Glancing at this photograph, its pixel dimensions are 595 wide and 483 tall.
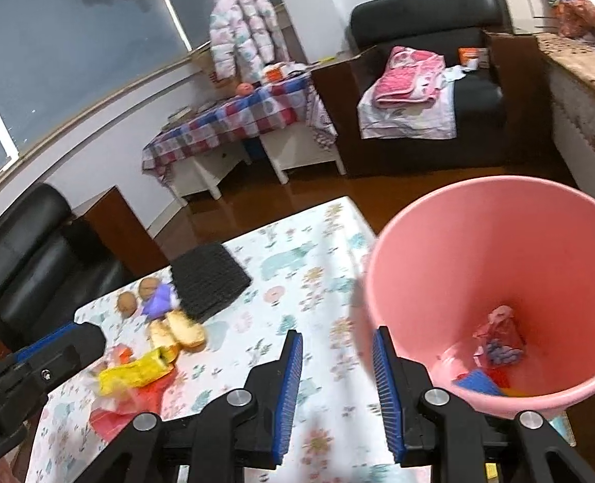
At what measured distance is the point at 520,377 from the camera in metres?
0.290

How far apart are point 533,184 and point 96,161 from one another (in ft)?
6.748

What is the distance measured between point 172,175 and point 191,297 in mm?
1913

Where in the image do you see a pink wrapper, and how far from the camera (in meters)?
(500, 339), 0.312 meters

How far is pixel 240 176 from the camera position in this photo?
2.144 meters

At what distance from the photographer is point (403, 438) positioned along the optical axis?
0.205 ft

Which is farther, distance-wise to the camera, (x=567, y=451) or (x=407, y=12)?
(x=407, y=12)

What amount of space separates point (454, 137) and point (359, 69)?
473mm

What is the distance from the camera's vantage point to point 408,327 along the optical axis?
0.885 ft

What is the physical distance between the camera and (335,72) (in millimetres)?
1131

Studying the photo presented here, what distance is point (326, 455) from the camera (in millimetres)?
172

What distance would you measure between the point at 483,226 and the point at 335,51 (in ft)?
5.735

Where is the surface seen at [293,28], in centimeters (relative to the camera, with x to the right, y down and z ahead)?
(-6.8, -131.3, 163.8)

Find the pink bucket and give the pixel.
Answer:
(505, 236)

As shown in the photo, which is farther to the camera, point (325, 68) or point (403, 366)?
point (325, 68)

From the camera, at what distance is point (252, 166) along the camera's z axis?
2173 millimetres

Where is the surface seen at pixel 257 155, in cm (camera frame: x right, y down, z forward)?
(-29.7, -61.3, 220.5)

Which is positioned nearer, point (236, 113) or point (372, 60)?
point (372, 60)

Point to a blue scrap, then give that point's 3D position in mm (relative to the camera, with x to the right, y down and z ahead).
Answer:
[479, 383], at (200, 159, 286)

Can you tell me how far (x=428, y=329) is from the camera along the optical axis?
0.318 m
